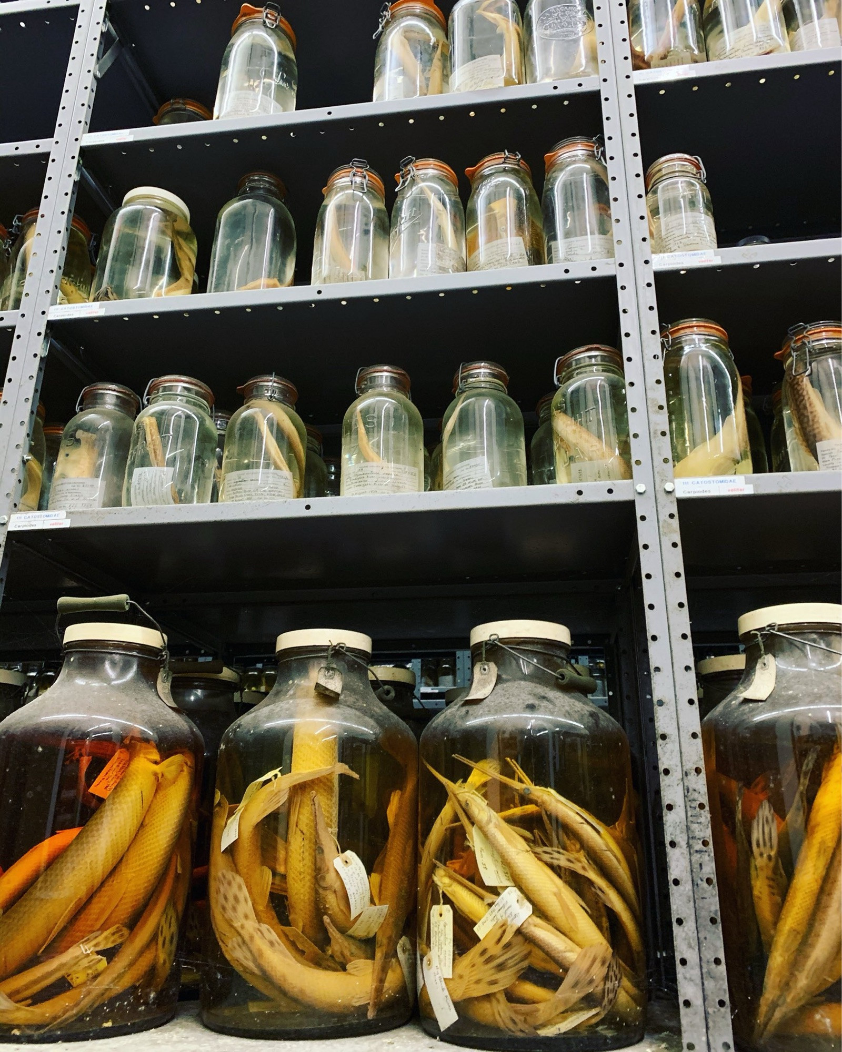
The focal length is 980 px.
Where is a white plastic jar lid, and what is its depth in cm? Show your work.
Pixel: (521, 631)
Edges: (470, 631), (569, 631)
Size in the image = 569 - 470 = 99 px
Real size ≈ 12.0 cm
Depth = focal length × real size / size in the image = 980 × 12.0 / 99 = 118.8 cm
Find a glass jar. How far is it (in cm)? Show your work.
Pixel: (312, 853)
Edges: (300, 1036), (328, 629)
Size in the image = √((328 - 300)² + (1036 - 629)²) = 408 px
Real size ≈ 46.1 cm
Depth = focal length × real size / size in the image = 980 × 46.1 / 408 = 110.7 cm
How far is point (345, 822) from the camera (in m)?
1.111
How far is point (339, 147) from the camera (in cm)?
151.6
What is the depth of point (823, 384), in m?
1.277
